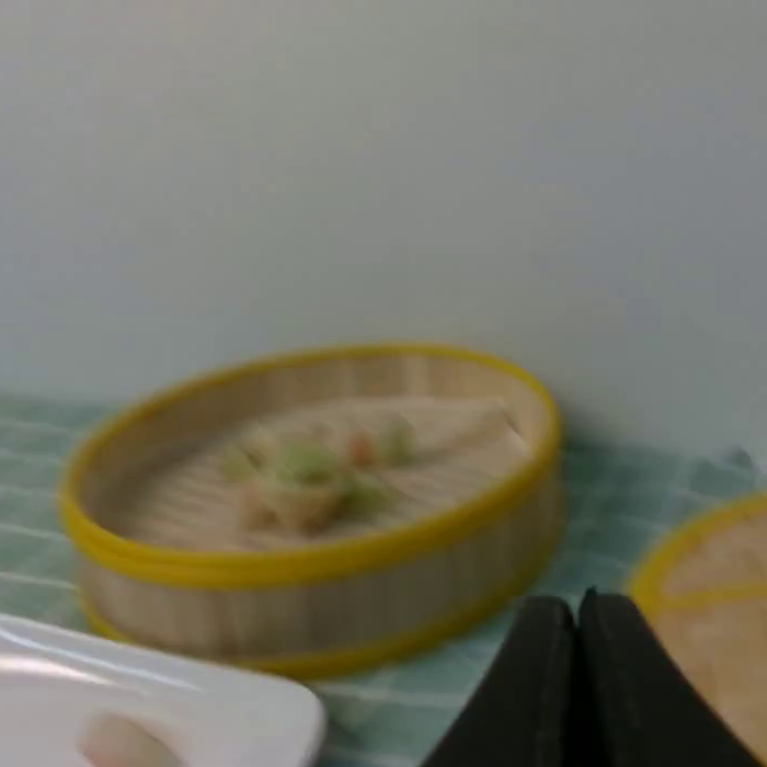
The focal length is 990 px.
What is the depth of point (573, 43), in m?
0.533
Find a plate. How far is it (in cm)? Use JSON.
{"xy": [41, 702], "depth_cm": 42.6}
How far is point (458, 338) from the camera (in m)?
0.644
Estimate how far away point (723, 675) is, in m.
0.420
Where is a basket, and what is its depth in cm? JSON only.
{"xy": [313, 596], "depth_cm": 44.2}
